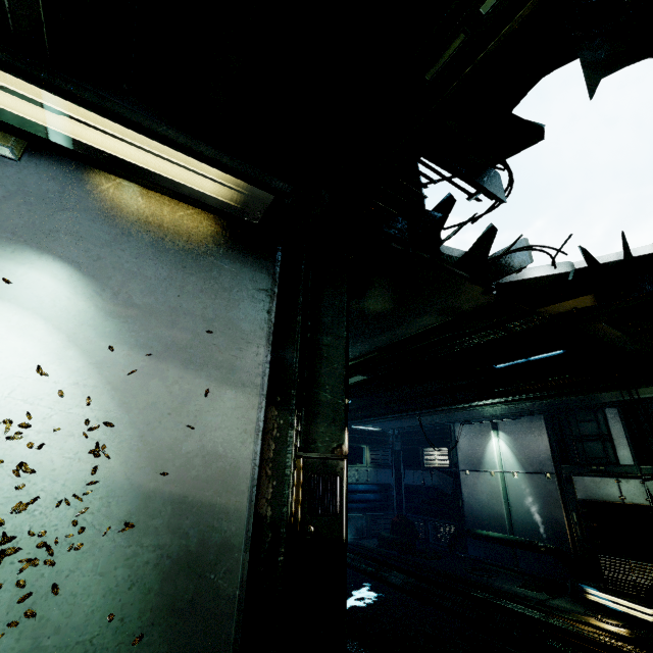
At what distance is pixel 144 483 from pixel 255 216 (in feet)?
4.45

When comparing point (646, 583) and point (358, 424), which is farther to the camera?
point (358, 424)

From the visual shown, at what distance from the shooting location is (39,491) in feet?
3.47

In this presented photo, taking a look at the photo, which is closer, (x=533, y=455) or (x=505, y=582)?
(x=505, y=582)

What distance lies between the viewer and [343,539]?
60.7 inches

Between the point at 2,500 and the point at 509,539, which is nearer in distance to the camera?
the point at 2,500

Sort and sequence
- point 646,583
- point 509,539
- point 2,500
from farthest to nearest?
point 509,539 > point 646,583 > point 2,500

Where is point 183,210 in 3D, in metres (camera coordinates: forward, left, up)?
(1.65, 0.72, 0.58)

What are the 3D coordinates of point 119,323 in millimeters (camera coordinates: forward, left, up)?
(1333, 844, 10)

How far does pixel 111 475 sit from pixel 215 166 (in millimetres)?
1299

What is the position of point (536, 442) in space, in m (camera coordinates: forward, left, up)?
(10.31, -6.62, -3.66)

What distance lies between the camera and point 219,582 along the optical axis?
4.05 ft

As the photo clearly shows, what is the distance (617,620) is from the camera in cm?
657

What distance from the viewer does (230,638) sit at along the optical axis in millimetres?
1196

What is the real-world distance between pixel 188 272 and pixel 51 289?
51 centimetres

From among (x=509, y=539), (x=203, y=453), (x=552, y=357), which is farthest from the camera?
(x=509, y=539)

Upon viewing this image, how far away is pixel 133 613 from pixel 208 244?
1487 millimetres

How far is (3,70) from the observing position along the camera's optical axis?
111 cm

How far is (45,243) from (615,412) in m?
12.0

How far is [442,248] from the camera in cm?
328

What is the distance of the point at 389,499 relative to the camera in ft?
47.4

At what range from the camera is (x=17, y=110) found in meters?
1.26

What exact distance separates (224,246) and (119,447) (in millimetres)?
1027
